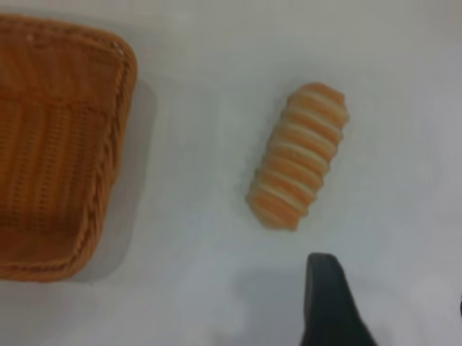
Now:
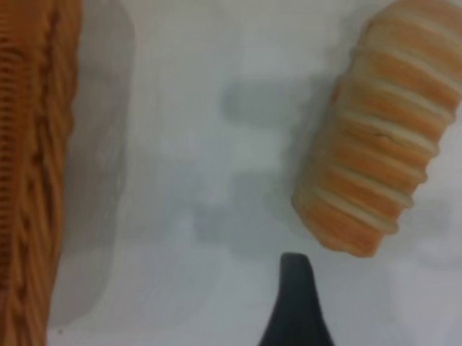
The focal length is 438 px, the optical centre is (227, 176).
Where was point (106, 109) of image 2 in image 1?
[138, 144]
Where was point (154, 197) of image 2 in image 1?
[161, 196]
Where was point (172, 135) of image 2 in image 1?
[176, 160]
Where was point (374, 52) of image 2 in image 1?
[290, 113]
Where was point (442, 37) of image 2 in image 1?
[326, 106]
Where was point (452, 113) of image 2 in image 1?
[335, 146]
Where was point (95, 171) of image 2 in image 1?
[127, 178]
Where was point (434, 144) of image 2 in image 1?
[326, 162]
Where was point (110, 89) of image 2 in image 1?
[142, 132]
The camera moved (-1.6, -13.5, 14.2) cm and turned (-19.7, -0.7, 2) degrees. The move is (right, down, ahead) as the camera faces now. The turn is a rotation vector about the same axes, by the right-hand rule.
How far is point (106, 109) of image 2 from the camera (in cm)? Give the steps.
Same point in image 1: (138, 144)
Lens distortion: small
Corrected for the turn = (138, 144) rotated by (19.7, 0.7, -2) degrees = (132, -14)
Parallax in y = -14 − 109 = -123 px
Pixels from centre = -14 − 176 = -190 px
Depth = (focal length × move down − pixels from centre × move ahead) / parallax = (438 × (-13.5) − (-190) × 14.2) / (-123) = (-5913 − (-2698)) / (-123) = -3215 / (-123) = 26.1 cm
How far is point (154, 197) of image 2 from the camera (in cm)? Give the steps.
Same point in image 1: (161, 196)
Lens distortion: small
Corrected for the turn = (161, 196) rotated by (19.7, 0.7, -2) degrees = (162, 44)
Parallax in y = 44 − 197 = -153 px
Pixels from centre = 44 − 176 = -132 px
Depth = (focal length × move down − pixels from centre × move ahead) / parallax = (438 × (-13.5) − (-132) × 14.2) / (-153) = (-5913 − (-1874.4)) / (-153) = -4038.6 / (-153) = 26.4 cm
